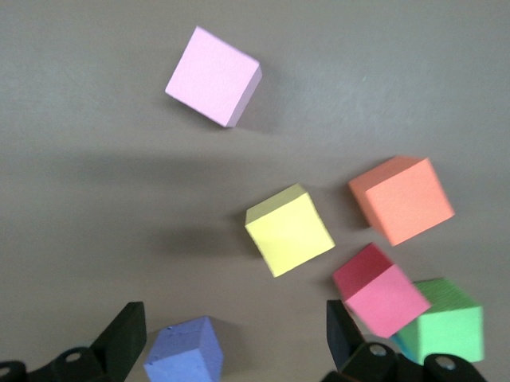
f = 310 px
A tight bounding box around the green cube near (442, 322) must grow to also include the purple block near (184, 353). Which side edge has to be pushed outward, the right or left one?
left

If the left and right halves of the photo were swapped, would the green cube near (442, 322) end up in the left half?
yes

